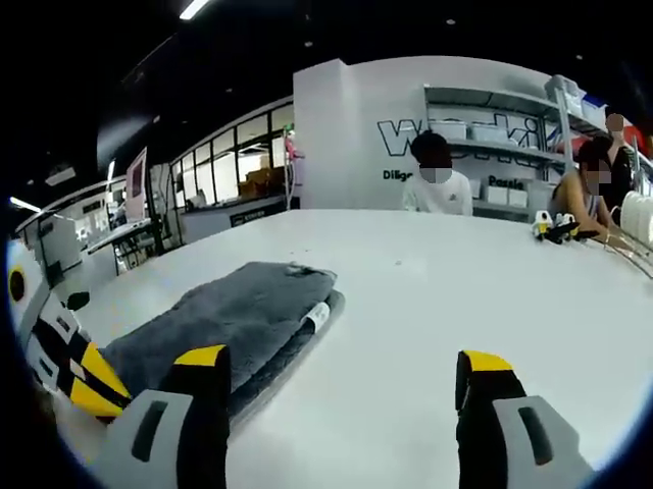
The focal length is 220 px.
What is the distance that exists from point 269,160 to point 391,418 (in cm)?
418.1

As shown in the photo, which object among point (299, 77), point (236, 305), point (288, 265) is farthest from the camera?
point (299, 77)

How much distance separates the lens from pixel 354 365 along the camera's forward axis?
0.575ft

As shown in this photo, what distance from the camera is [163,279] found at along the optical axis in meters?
0.370

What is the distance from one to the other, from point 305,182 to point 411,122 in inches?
61.94

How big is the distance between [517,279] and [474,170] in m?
2.313

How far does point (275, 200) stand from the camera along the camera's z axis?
2.659 m

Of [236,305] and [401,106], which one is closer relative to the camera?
[236,305]

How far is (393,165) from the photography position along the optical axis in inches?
93.83

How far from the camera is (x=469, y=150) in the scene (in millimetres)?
1893

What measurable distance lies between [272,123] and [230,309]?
4171mm

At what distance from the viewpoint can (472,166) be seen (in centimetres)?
194.6

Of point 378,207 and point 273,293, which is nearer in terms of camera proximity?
point 273,293

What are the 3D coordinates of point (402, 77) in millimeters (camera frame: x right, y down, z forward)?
(799, -2178, 1907)

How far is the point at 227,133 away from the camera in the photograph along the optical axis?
3.832 meters

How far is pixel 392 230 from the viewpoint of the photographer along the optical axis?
60.6cm

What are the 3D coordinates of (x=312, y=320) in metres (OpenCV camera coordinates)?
(-0.025, 0.068, 0.214)

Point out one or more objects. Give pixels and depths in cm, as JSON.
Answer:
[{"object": "big white table", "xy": [429, 295], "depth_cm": 27.1}, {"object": "grey fluffy folded towel", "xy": [230, 311], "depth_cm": 22.2}]
